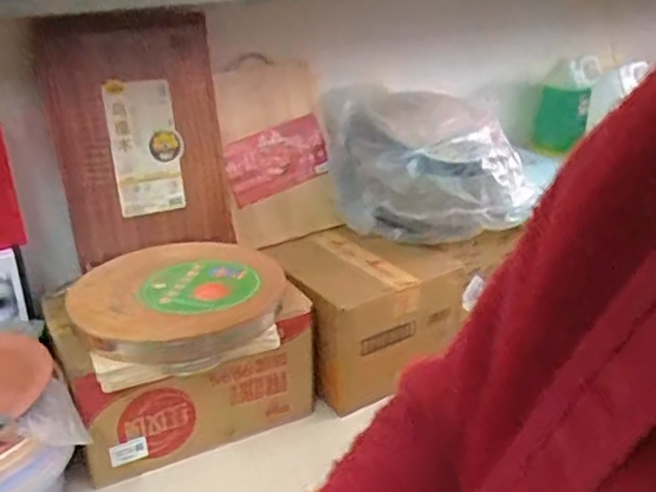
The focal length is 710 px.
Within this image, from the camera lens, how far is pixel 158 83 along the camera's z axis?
1.410 meters

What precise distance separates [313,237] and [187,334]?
1.725ft

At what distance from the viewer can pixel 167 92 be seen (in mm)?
1462

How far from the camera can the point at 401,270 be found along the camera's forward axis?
1.410m

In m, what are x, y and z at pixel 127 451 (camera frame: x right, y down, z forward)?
(-0.340, 0.347, 1.194)

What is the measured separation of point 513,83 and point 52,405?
140.1cm

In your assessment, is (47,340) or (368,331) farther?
(368,331)

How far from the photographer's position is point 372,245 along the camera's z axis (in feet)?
4.967

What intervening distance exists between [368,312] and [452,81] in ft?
2.330

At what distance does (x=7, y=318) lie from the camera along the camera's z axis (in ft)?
4.010

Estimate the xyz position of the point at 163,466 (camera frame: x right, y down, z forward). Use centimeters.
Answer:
(-28.9, 38.8, 124.1)

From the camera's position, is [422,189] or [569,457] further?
[422,189]

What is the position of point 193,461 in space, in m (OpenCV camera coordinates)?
(-0.240, 0.384, 1.254)

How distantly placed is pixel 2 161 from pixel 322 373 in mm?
692

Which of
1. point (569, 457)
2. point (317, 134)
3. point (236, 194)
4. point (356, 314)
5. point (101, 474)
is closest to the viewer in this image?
point (569, 457)

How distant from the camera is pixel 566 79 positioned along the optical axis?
2060 mm

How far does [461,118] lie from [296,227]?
0.466 m

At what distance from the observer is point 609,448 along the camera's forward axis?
180mm

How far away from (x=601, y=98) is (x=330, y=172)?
2.848ft

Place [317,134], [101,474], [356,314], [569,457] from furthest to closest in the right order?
[317,134], [356,314], [101,474], [569,457]

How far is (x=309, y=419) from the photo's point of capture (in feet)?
4.479

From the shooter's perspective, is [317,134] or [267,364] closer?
[267,364]

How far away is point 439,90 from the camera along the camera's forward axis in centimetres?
173.8
